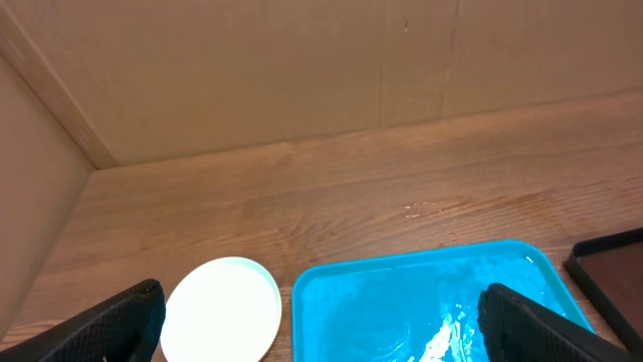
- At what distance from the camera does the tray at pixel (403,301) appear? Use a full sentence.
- Along the camera's viewing axis, the tray at pixel (403,301) is 0.508 m out.
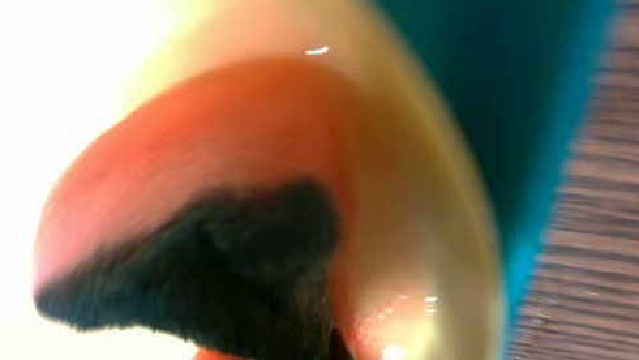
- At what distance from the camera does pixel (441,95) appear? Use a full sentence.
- Along the camera's viewing axis, pixel (441,95) is 0.077 m out.
